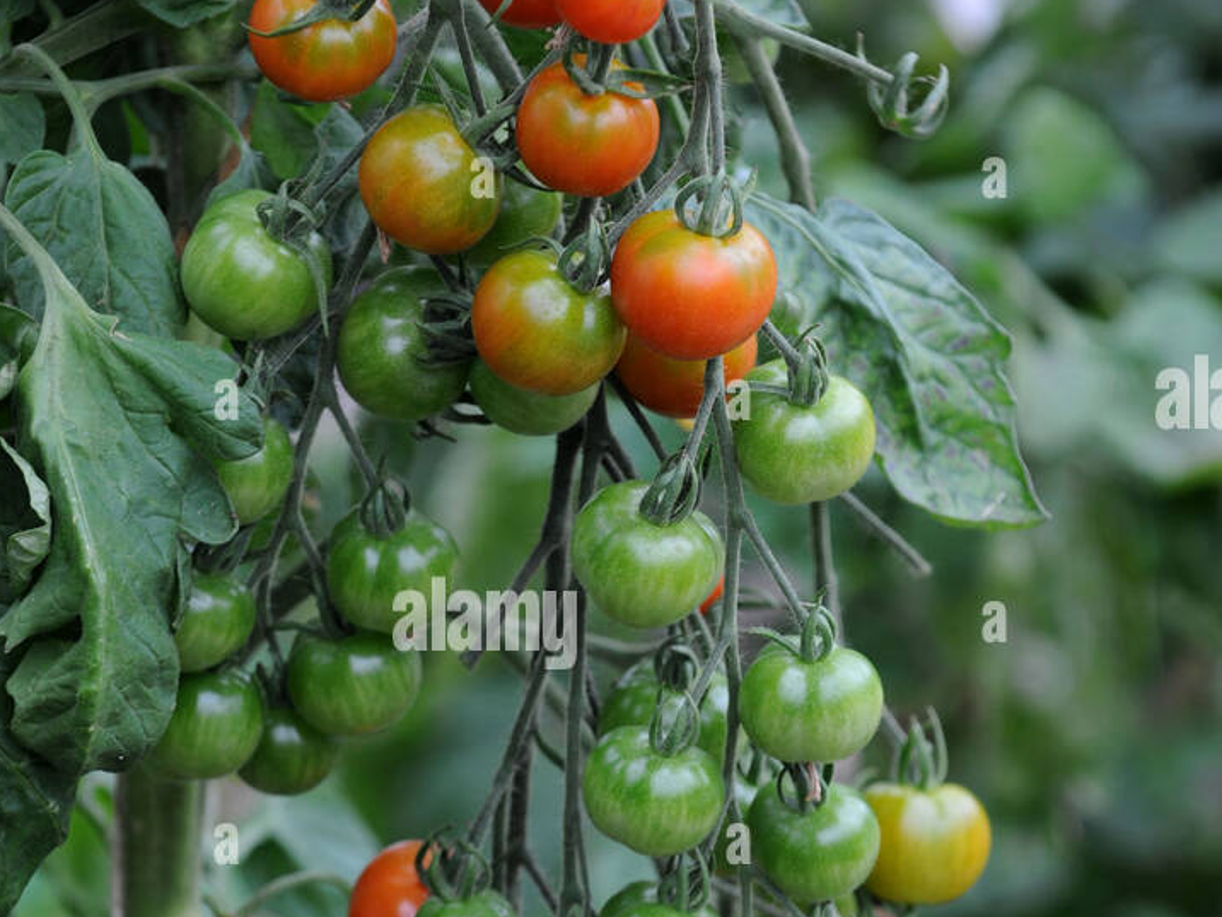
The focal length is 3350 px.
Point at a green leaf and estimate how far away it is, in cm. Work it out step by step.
Location: (116, 526)
Edges: (82, 769), (139, 337)
Apparent size = √((139 − 82)² + (769 − 337)²) = 436 px
True size ≈ 7.3 cm
Distance = focal length × true size / apparent size = 3350 × 7.3 / 436 = 56.1 cm
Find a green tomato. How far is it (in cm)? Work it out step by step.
Location: (644, 557)
Edges: (576, 521), (709, 593)
Apparent size = √((709 − 576)² + (593 − 521)²) = 151 px
True size ≈ 2.5 cm
Distance = focal length × true size / apparent size = 3350 × 2.5 / 151 = 55.5 cm
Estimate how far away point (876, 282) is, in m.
0.638
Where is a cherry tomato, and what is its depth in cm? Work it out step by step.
Location: (692, 284)
Edges: (613, 270), (775, 299)
Apparent size = √((775 − 613)² + (299 − 270)²) = 165 px
True size ≈ 2.7 cm
Distance = focal length × true size / apparent size = 3350 × 2.7 / 165 = 54.8 cm
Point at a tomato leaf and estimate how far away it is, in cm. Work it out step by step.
Location: (910, 357)
Edges: (784, 202), (1019, 525)
Apparent size = √((1019 − 784)² + (525 − 202)²) = 399 px
True size ≈ 7.6 cm
Distance = focal length × true size / apparent size = 3350 × 7.6 / 399 = 63.8 cm
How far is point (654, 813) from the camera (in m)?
0.563
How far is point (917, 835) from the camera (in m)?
0.634
